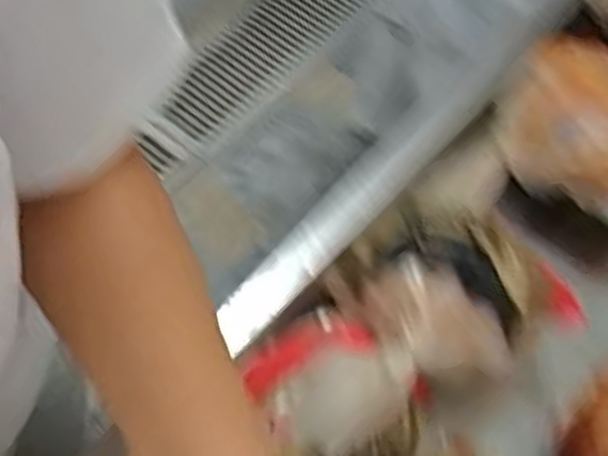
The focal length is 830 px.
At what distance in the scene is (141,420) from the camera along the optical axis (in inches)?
13.87

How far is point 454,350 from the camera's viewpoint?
0.491m

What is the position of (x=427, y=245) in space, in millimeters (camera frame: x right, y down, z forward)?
(76, 11, 524)

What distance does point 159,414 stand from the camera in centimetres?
34.8

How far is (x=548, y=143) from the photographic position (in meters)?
0.613

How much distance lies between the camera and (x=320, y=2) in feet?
6.250

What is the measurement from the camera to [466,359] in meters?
0.488

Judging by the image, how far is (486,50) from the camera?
1.040 m

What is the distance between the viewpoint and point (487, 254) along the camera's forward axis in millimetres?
518

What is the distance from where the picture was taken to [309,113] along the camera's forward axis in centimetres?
167.3

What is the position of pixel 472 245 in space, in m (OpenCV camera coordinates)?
(0.103, 0.011, 0.522)
